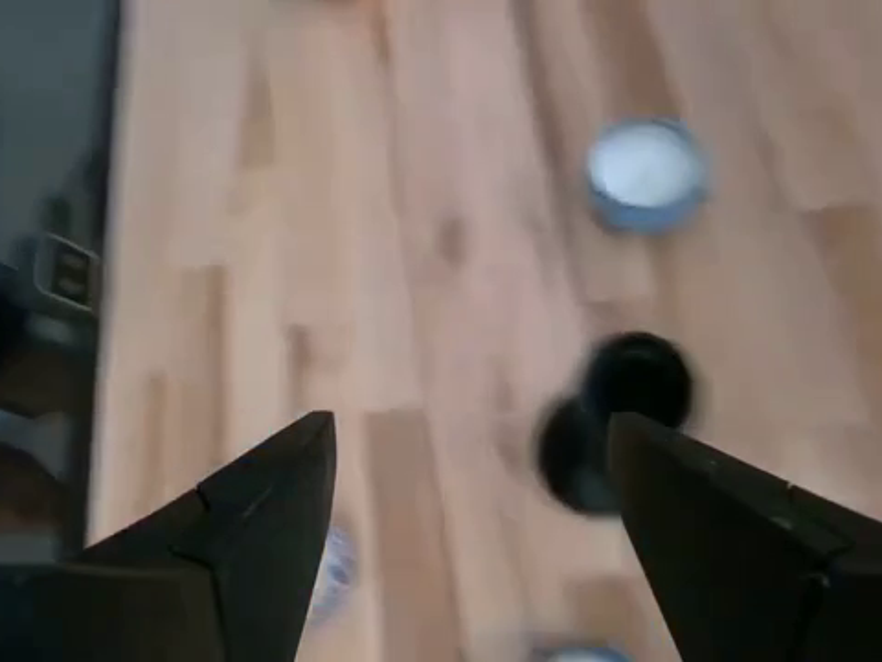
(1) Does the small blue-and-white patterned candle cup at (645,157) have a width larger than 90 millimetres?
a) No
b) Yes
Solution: a
